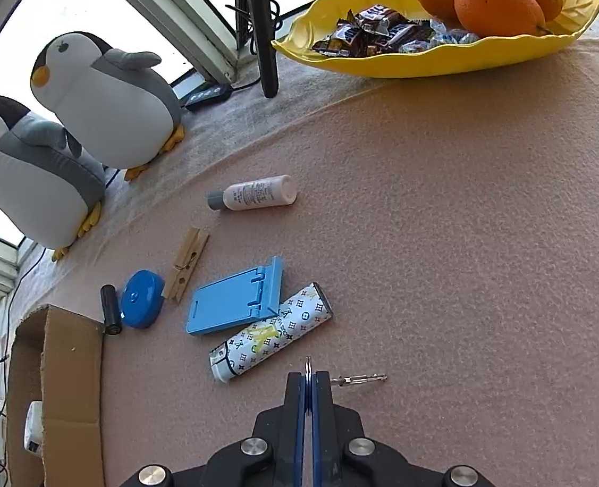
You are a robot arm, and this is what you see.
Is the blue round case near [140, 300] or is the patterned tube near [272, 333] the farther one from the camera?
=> The farther one is the blue round case.
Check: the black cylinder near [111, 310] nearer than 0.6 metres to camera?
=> yep
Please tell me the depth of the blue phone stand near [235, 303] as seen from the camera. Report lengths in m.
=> Roughly 0.198 metres.
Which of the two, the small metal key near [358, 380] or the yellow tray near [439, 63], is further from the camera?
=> The yellow tray is the farther one.
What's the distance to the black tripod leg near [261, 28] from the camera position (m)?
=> Around 0.261 metres.
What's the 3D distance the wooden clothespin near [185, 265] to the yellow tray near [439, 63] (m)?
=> The distance is about 0.228 metres.
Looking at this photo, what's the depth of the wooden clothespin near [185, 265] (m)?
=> Roughly 0.239 metres from the viewpoint.
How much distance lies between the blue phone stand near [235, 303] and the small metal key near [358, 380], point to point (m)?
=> The distance is about 0.089 metres.
